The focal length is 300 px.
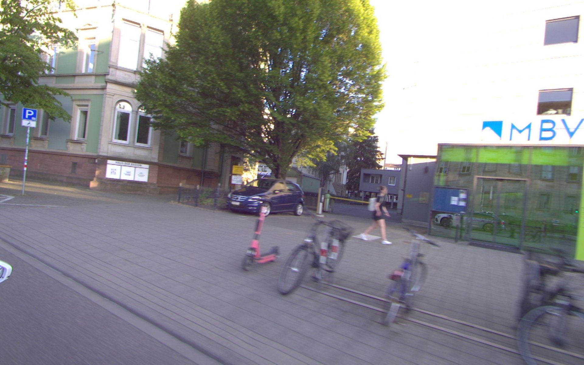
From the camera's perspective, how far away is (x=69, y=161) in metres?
18.0

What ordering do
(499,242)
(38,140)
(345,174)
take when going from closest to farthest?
(499,242) → (38,140) → (345,174)

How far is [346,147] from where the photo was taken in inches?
1856

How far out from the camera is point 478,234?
14.2 metres

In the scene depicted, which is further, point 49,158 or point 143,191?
point 49,158

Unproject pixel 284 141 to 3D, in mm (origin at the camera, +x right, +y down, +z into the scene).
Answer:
(-488, -2506, 15902)

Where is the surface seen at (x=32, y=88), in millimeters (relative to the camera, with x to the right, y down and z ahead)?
(-13970, -5285, 16075)

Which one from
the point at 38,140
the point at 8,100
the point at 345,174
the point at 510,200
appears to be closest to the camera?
the point at 510,200

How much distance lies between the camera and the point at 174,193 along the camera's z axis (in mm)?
19803

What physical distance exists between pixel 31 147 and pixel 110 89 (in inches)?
322

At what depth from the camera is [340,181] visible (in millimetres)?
62280

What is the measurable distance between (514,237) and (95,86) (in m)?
23.3

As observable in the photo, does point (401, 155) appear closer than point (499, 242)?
No

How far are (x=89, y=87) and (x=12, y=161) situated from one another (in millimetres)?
7939

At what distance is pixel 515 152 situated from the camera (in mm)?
11420

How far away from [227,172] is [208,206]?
1040 cm

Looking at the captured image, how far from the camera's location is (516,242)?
13171mm

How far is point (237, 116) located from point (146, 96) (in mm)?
4076

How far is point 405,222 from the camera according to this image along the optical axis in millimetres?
17911

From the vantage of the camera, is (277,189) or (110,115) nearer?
(277,189)

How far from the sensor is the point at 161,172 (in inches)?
736

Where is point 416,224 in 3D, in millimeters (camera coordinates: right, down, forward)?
(7200, 1903, 17579)

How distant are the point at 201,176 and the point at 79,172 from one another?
7534mm
